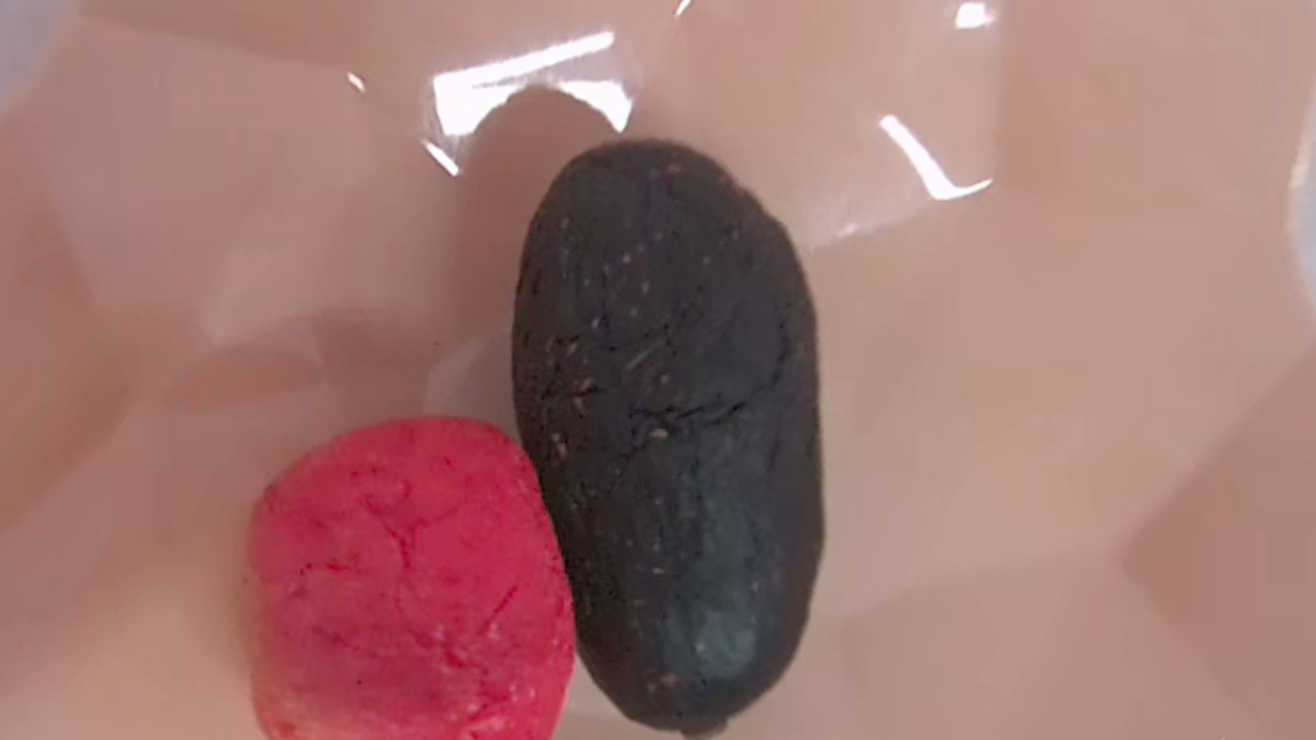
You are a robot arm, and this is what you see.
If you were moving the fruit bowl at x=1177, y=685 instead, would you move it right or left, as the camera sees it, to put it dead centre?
Left
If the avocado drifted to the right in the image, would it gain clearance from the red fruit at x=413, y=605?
Yes
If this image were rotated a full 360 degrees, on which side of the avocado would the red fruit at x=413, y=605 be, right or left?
Left
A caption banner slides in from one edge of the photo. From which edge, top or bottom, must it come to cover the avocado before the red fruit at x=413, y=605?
Top
